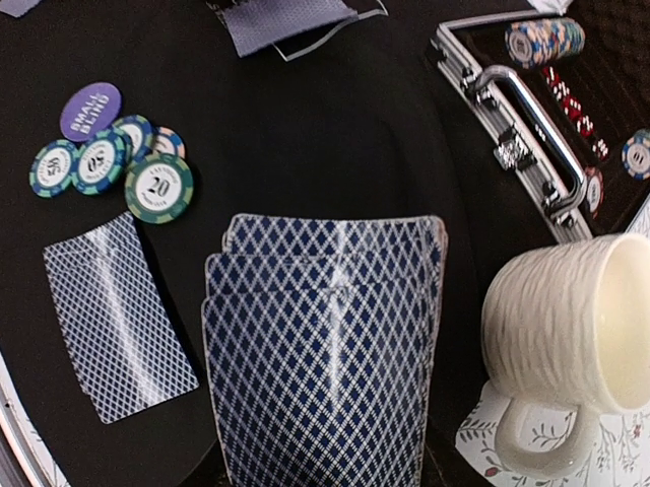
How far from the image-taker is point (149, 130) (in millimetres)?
176

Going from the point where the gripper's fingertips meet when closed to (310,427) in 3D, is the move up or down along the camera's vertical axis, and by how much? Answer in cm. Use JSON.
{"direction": "up", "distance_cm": 1.8}

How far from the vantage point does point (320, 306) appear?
0.062 m

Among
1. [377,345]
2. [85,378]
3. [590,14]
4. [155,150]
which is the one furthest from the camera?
[590,14]

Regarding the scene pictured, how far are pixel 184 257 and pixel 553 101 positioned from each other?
0.977ft

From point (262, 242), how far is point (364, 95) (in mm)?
174

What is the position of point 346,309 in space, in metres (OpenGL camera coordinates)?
(0.004, -0.013, -0.063)

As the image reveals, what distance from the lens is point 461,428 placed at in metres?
0.171

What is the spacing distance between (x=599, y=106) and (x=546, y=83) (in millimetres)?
82

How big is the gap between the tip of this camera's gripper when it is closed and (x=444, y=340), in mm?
105

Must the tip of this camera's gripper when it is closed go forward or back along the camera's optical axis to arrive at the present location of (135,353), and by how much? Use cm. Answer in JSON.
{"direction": "forward", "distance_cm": 5.8}

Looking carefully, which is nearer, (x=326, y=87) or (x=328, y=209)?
(x=328, y=209)

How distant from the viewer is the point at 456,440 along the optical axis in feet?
0.556

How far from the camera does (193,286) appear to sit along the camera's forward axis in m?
0.165

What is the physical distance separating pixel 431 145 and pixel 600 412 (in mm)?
177

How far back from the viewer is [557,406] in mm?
135

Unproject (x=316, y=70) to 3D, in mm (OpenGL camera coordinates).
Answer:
(-7, 113, -209)

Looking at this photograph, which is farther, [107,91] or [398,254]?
[107,91]

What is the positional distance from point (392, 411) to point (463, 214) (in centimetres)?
16.0

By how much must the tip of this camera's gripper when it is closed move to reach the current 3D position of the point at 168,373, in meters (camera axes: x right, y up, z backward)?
(-0.080, -0.013, -0.057)

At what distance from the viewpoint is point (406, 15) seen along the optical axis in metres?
0.238

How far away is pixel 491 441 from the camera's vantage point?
0.171 meters

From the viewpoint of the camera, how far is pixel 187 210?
0.174 m

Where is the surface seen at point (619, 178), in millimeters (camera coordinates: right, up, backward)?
(254, 55, -222)

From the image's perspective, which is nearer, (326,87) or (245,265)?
(245,265)

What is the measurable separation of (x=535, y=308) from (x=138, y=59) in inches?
11.20

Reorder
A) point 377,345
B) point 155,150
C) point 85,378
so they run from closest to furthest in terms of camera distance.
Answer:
point 377,345 < point 85,378 < point 155,150
